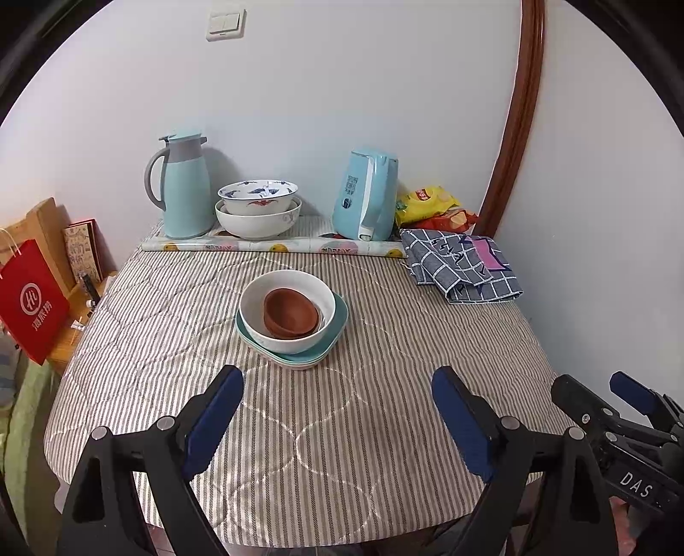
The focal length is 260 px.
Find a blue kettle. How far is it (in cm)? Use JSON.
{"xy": [368, 200], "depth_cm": 51.3}
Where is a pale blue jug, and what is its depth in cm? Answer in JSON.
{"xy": [184, 188], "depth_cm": 45.9}
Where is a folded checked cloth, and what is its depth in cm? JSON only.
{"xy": [462, 265], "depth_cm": 52.3}
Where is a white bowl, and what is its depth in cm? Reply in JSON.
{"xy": [287, 339], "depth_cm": 31.1}
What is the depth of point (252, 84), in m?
0.439
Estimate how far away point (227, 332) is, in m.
0.367
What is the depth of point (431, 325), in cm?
43.2
